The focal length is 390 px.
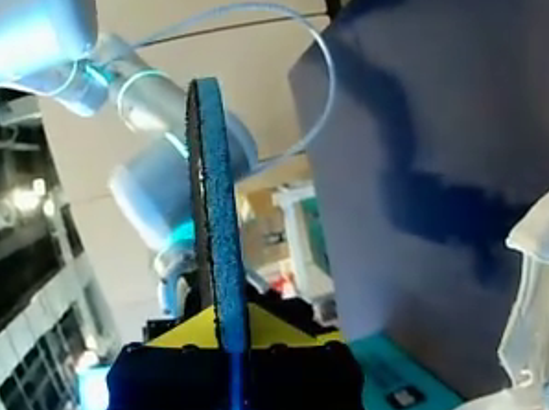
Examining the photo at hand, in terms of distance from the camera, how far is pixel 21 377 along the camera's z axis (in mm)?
5538

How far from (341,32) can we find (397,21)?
0.625ft

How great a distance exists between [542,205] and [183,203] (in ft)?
1.167

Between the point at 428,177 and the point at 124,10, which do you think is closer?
the point at 428,177

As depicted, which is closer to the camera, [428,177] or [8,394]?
[428,177]

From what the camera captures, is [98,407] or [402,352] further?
[98,407]

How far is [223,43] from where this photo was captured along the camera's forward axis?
2067mm

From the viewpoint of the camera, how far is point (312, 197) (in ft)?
6.546

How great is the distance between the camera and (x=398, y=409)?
0.530 meters

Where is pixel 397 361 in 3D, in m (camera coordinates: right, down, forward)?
(0.235, 0.301, 0.676)

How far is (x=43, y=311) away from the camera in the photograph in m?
6.936

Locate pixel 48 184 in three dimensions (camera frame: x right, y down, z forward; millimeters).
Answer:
(-4878, -329, 7459)

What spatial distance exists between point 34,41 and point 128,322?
245.6 centimetres

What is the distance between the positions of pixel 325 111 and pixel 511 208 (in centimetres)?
51.8

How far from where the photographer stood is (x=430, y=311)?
0.579 m

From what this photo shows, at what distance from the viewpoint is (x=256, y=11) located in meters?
2.062

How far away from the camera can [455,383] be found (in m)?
0.518
